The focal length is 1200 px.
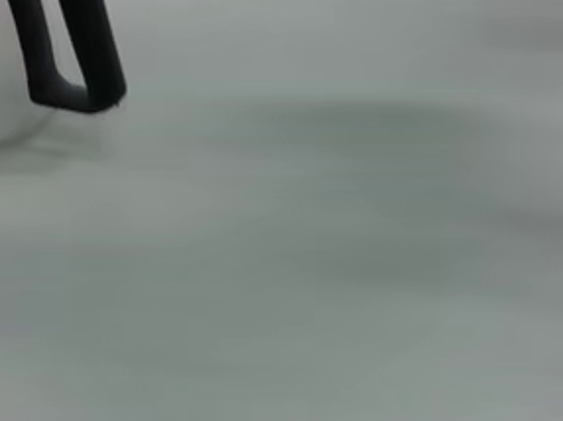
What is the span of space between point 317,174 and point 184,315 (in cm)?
12.5

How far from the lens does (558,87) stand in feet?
1.931

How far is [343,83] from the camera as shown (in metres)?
0.591

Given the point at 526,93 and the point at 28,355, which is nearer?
the point at 28,355

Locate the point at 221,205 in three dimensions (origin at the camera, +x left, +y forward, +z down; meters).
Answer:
(0.023, 0.465, -0.002)

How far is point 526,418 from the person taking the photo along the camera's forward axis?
0.342 metres

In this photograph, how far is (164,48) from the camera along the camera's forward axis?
640 millimetres

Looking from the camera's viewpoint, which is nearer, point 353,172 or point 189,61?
point 353,172

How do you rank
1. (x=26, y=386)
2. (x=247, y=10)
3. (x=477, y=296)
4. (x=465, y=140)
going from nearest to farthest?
(x=26, y=386) < (x=477, y=296) < (x=465, y=140) < (x=247, y=10)

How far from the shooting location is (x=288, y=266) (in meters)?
0.421

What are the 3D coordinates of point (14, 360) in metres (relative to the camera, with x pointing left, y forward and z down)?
(0.082, 0.361, 0.046)

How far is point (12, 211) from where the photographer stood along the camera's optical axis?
17.96 inches

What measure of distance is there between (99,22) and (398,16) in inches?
10.00

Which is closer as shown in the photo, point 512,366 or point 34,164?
point 512,366

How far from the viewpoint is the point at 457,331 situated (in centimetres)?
38.4

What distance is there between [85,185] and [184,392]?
0.155 meters

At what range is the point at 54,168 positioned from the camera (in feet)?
1.627

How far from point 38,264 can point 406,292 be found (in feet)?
0.422

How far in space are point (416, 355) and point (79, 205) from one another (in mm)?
158

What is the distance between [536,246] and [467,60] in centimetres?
20.5

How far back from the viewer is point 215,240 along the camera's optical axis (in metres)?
0.437

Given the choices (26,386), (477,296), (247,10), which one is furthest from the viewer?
(247,10)

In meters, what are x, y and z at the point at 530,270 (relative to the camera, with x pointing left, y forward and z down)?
(-0.085, 0.422, 0.021)
